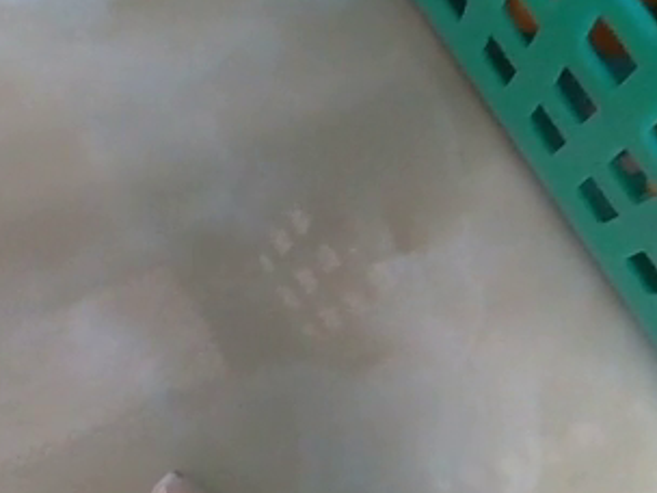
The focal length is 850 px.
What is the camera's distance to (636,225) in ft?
0.329

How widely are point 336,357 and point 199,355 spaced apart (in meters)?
0.018

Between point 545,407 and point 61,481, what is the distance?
6.6cm

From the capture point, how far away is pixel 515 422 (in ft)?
0.386

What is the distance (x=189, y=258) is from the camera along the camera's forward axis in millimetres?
116

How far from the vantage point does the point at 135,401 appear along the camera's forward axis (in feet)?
0.362

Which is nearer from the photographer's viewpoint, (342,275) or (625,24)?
(625,24)

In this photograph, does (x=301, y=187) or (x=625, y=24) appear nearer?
(x=625, y=24)

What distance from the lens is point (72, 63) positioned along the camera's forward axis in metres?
0.121

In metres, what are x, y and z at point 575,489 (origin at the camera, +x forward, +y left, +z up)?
(0.117, -0.033, -0.033)

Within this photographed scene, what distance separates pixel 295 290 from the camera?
0.117 meters

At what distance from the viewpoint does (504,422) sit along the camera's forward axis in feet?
0.385

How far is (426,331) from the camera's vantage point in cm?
11.9

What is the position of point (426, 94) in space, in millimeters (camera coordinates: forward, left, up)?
(128, -14, 23)

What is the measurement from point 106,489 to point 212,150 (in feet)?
0.159

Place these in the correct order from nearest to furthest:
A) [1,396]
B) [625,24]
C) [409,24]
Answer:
[625,24] < [1,396] < [409,24]

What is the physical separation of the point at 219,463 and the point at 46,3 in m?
0.071

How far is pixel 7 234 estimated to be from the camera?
113 mm

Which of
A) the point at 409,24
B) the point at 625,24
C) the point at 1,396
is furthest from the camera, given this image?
the point at 409,24

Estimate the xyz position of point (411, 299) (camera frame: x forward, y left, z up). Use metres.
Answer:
(0.120, -0.011, -0.007)

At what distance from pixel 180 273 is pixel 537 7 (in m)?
0.056

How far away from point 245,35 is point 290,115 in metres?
0.014

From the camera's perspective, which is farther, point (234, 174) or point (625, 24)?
point (234, 174)
